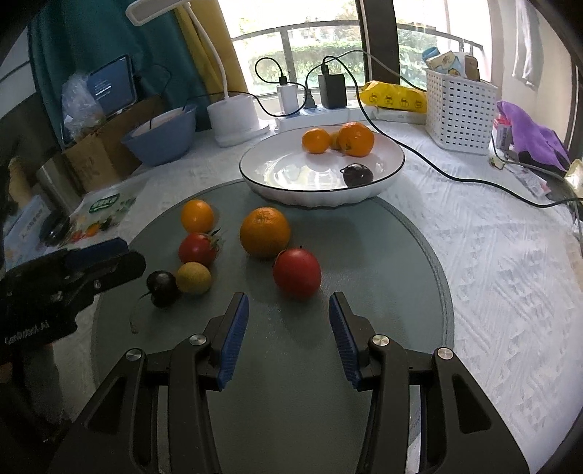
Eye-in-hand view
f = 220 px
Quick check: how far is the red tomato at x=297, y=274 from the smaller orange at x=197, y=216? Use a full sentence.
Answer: The segment joining the red tomato at x=297, y=274 and the smaller orange at x=197, y=216 has a length of 4.5 inches.
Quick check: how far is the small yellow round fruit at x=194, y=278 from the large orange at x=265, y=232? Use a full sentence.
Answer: The segment joining the small yellow round fruit at x=194, y=278 and the large orange at x=265, y=232 has a length of 2.4 inches.
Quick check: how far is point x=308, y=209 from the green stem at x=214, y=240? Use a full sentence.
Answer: The segment joining point x=308, y=209 and the green stem at x=214, y=240 has a length of 3.5 inches.
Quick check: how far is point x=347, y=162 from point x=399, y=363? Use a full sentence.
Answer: The segment joining point x=347, y=162 and point x=399, y=363 has a length of 9.0 inches.
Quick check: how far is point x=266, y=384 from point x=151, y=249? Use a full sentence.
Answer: The segment joining point x=266, y=384 and point x=151, y=249 has a length of 7.1 inches.
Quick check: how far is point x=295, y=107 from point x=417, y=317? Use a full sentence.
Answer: The segment joining point x=295, y=107 and point x=417, y=317 has a length of 14.6 inches.
